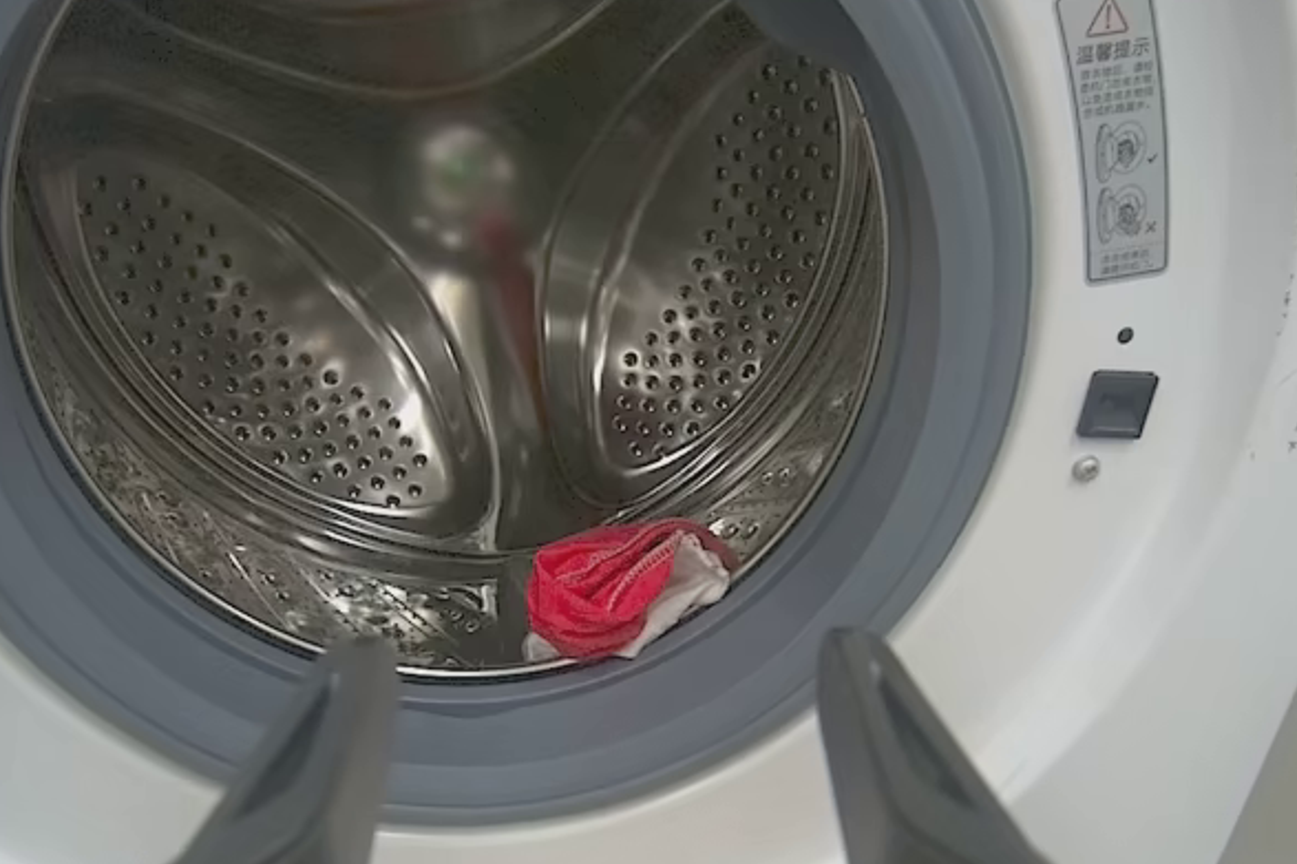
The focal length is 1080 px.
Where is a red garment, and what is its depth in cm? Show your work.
Location: (597, 584)
Endpoints: (536, 631), (686, 522)
Apparent size = √((686 − 536)² + (631 − 522)²) = 185 px
True size ≈ 6.9 cm
Depth = focal length × true size / apparent size = 1080 × 6.9 / 185 = 40.3 cm
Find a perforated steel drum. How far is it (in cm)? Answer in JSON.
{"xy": [597, 312], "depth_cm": 61.9}
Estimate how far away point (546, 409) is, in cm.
63.3
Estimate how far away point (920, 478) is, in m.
0.326
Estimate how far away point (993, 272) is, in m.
0.298
